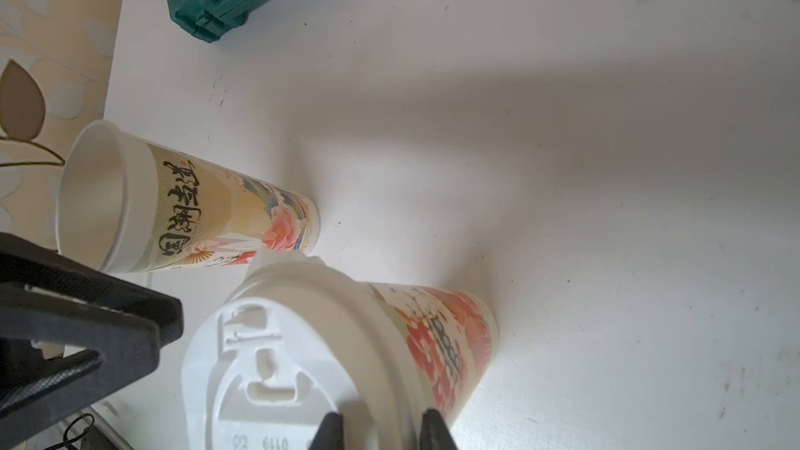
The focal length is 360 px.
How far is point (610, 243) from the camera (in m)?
0.221
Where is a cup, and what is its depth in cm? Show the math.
Pixel: (153, 208)
Opposite edges: (165, 268), (206, 161)
Size in the image = √((206 - 165)² + (268 - 161)²) = 115 px
Actual size ≈ 7.0 cm
Distance from the camera = focal length × actual size / size in the image = 360 × 7.0 / 115 = 21.9 cm
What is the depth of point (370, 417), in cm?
9.7
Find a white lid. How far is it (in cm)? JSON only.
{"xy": [298, 352], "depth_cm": 11.0}
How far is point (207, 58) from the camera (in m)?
0.457
